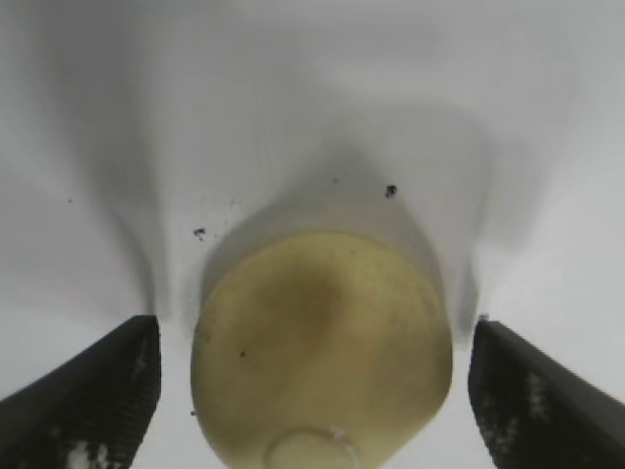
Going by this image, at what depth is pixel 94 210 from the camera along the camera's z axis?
4.98 inches

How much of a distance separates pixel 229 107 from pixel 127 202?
0.117 feet

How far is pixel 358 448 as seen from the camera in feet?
0.344

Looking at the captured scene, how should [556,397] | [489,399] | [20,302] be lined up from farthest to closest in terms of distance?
[20,302] > [489,399] > [556,397]

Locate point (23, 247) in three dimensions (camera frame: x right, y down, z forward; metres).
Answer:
(-0.075, 0.006, 0.130)

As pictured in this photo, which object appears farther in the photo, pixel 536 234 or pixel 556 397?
pixel 536 234

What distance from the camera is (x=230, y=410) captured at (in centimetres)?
10.7

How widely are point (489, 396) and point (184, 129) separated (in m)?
0.092

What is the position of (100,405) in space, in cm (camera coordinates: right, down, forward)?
(-3.9, 3.2, 9.0)

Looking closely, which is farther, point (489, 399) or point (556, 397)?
point (489, 399)

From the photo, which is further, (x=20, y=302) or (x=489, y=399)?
(x=20, y=302)

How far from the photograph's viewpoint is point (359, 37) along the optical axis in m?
0.113

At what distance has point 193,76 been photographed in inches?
4.54

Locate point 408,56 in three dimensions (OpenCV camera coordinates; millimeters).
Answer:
(21, -38, 114)

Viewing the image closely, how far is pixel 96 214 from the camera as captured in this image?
0.416ft

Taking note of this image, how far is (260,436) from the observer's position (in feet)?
0.346

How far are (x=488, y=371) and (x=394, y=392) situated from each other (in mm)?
22

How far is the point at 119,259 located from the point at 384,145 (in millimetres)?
74

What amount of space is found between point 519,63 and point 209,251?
0.087 m

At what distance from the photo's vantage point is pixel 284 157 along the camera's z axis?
0.122m

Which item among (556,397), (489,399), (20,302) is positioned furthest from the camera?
(20,302)

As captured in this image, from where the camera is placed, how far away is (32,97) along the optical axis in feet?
0.380

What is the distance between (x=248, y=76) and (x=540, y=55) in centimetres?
6.6
